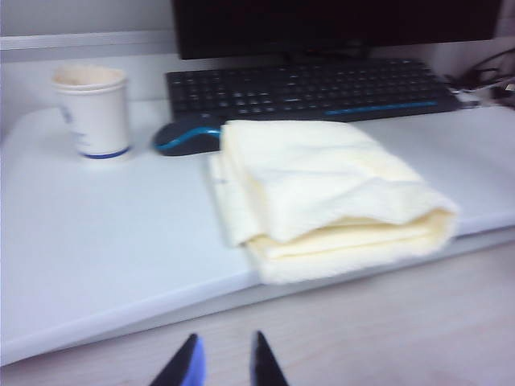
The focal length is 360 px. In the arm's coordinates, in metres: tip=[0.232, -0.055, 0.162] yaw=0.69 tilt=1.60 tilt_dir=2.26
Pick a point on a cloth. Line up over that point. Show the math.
Cloth: pixel (323, 197)
Going straight down, the gripper lands: below the image
Error right in the image ≈ 0.055 m
Error up in the image ≈ 0.202 m
Image right, in the arm's axes = (cos(yaw), sin(yaw)) = (cos(0.69), sin(0.69)) = (0.771, 0.637)
Image up, in the arm's axes = (-sin(yaw), cos(yaw)) = (-0.637, 0.771)
Move = error right * image right + error up * image up = 0.055 * (0.771, 0.637) + 0.202 * (-0.637, 0.771) = (-0.086, 0.191) m
Target = tip + move = (0.232, -0.055) + (-0.086, 0.191) = (0.146, 0.136) m
Length of the move = sqrt((-0.086)^2 + 0.191^2) = 0.209 m
Lined up to begin with (within 0.02 m)? 0.209 >= 0.02, so no
